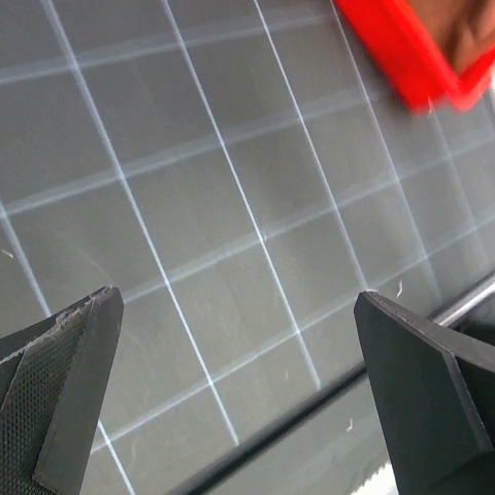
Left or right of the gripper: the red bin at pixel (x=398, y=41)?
Right.

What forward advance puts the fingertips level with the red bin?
Approx. 39.6 cm.

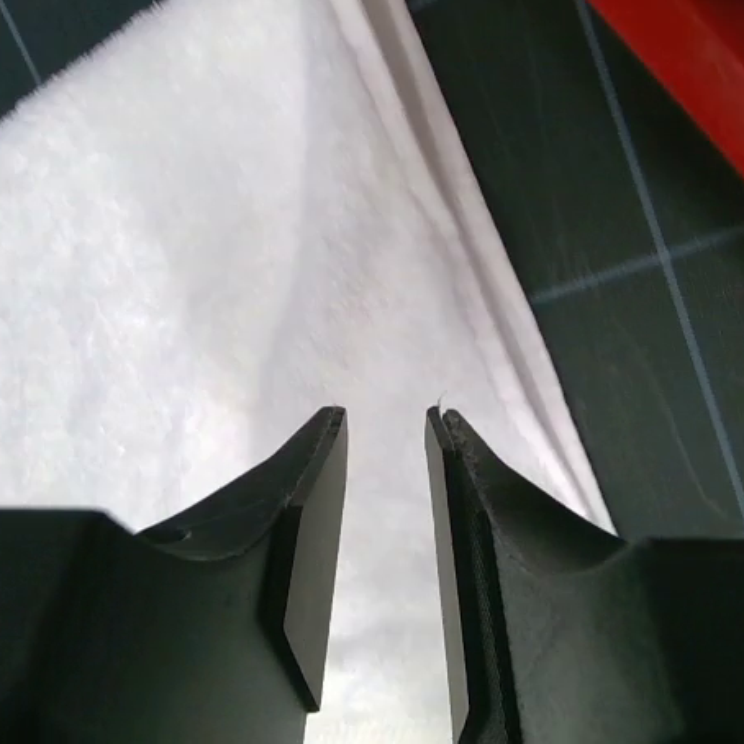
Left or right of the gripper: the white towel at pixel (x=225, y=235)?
Left.

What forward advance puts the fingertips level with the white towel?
Approx. 12.0 cm.

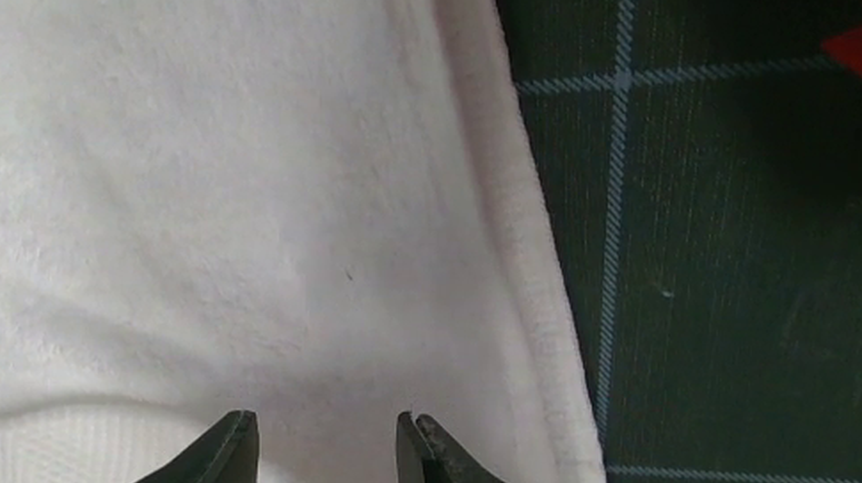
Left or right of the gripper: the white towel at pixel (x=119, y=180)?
Left.

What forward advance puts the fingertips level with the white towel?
Approx. 6.3 cm.

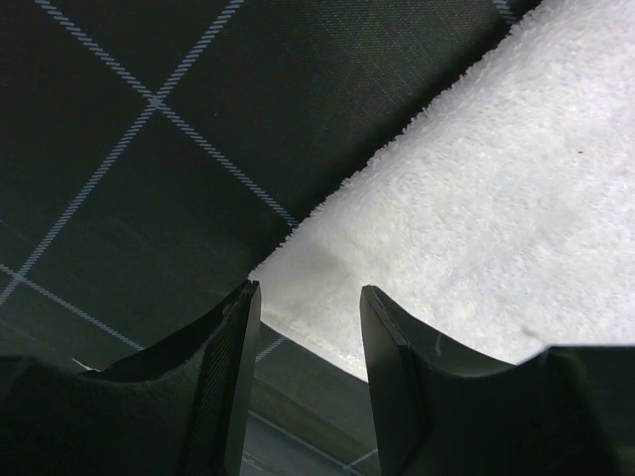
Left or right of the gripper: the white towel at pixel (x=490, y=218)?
Right.

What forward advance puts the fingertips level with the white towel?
Approx. 2.5 cm.

